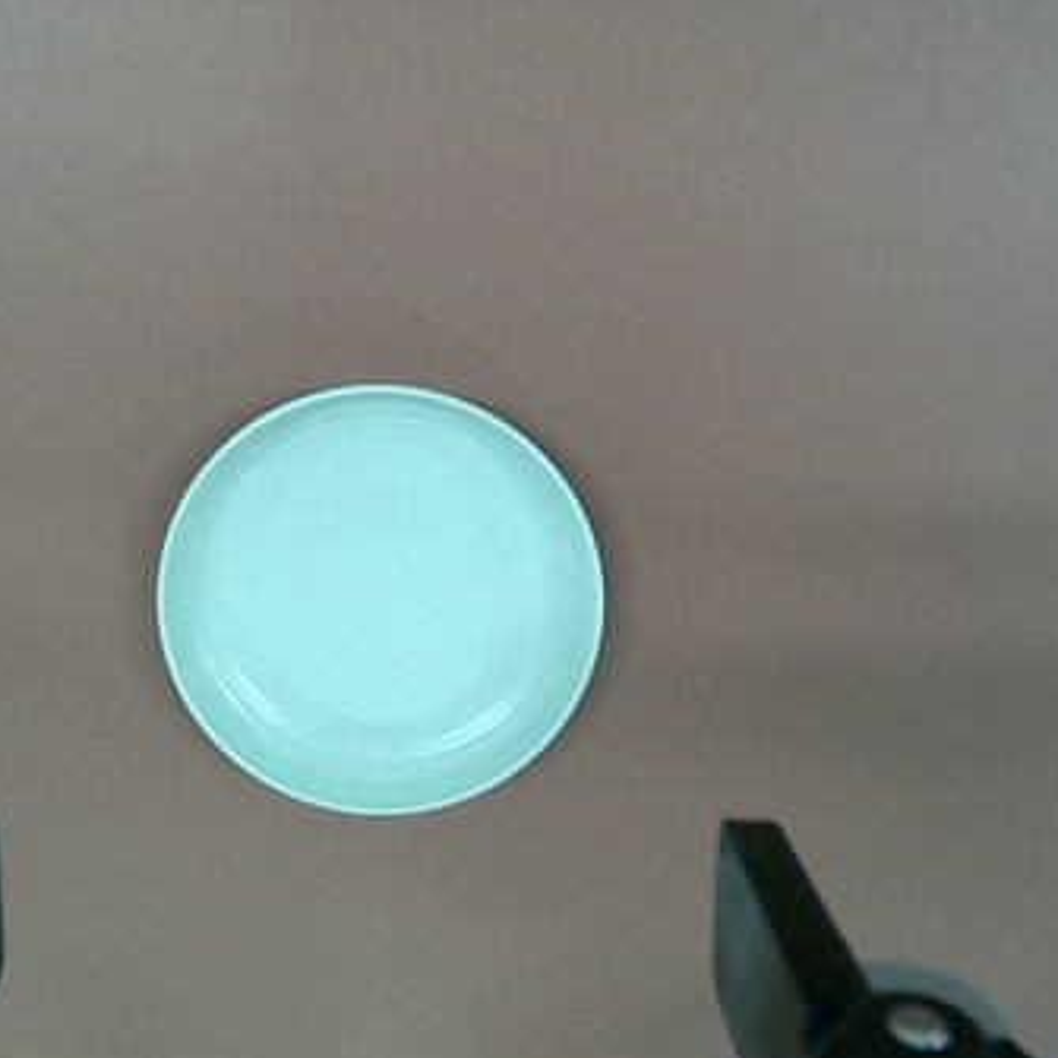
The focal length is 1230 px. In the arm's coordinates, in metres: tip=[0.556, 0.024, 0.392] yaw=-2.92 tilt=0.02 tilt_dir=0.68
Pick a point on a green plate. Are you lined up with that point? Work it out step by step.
Green plate: at (383, 573)
Where the gripper would land: (436, 428)
Error right in the image ≈ -0.025 m
Error up in the image ≈ -0.068 m
Image right, in the arm's axes = (cos(yaw), sin(yaw)) = (cos(-2.92), sin(-2.92)) = (-0.976, -0.220)
Image up, in the arm's axes = (-sin(yaw), cos(yaw)) = (0.220, -0.976)
Move = error right × image right + error up × image up = -0.025 × (-0.976, -0.220) + (-0.068) × (0.220, -0.976) = (0.009, 0.072) m
Target = tip + move = (0.556, 0.024) + (0.009, 0.072) = (0.565, 0.096) m
Length of the move = √(0.009² + 0.072²) = 0.073 m
Lined up (within 0.02 m)? 0.073 ≥ 0.02, so no
